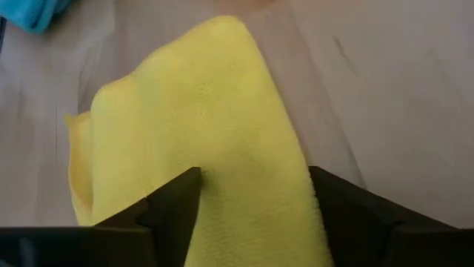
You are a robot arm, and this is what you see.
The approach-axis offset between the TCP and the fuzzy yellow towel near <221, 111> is 0.02 m.
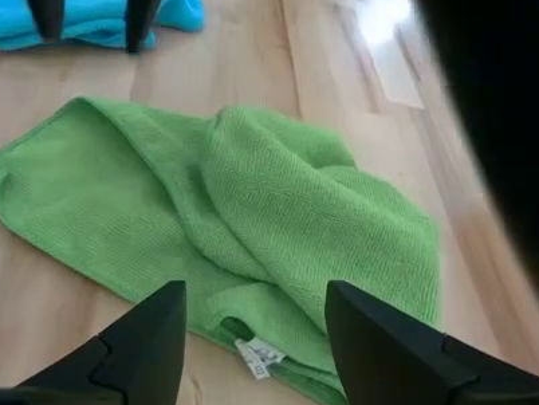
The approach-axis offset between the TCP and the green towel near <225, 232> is 0.13 m.
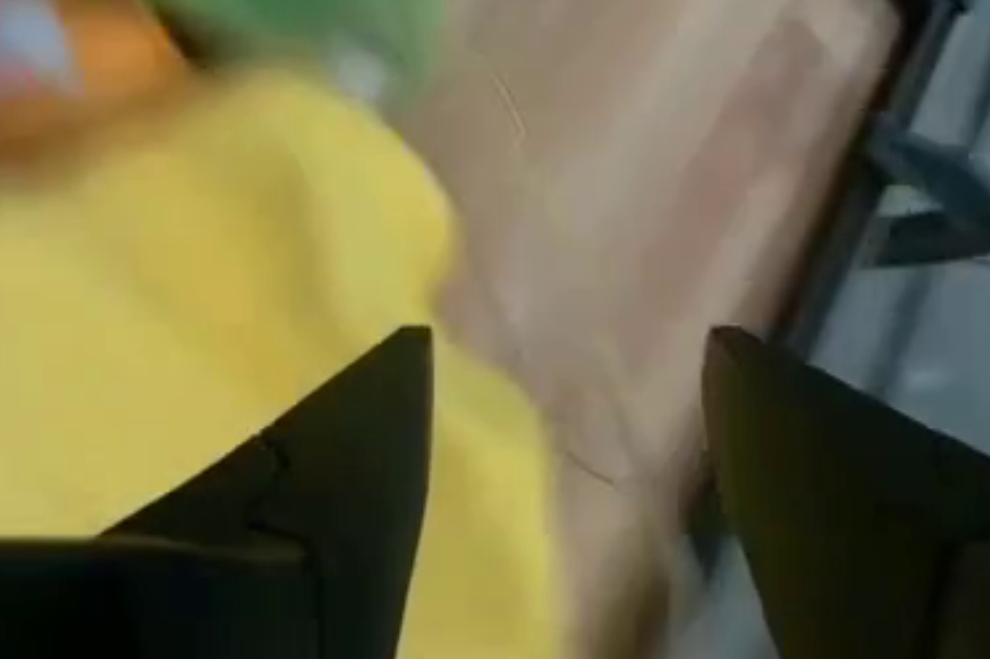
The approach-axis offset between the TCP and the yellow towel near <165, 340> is 0.06 m.
